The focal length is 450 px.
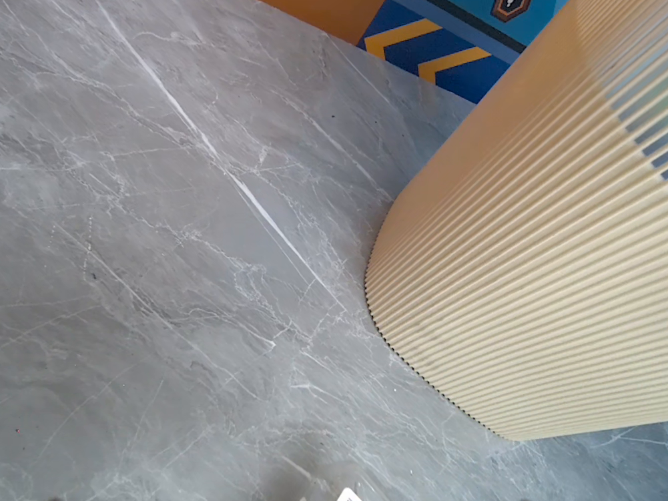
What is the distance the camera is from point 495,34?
574 mm

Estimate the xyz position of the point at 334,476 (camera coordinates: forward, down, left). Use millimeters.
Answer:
(272, 131, 1)

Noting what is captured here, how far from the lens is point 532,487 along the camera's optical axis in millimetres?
357

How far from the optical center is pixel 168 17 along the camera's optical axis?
38.8 cm

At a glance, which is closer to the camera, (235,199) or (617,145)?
(617,145)

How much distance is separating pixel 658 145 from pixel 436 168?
0.543 ft

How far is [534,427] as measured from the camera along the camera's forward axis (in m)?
0.334

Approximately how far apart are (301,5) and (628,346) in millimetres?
436

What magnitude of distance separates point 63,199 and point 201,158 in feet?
0.339

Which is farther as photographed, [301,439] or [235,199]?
[235,199]

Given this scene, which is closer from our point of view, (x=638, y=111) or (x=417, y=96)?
(x=638, y=111)

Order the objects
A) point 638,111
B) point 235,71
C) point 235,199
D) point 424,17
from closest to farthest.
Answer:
point 638,111, point 235,199, point 235,71, point 424,17

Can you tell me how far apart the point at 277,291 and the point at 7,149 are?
0.187 metres

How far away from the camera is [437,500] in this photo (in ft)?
0.998

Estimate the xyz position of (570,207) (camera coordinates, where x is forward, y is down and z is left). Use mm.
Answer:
(228, -19, -112)

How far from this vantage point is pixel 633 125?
0.665 feet

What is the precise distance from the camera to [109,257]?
0.259 m

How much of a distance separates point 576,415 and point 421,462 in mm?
106

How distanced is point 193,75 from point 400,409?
11.69 inches

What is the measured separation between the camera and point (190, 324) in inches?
10.50

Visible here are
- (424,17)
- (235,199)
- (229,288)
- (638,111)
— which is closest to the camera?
(638,111)

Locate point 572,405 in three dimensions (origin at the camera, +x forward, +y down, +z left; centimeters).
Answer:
(30.3, 9.6, -15.3)

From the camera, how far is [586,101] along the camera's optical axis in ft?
0.719
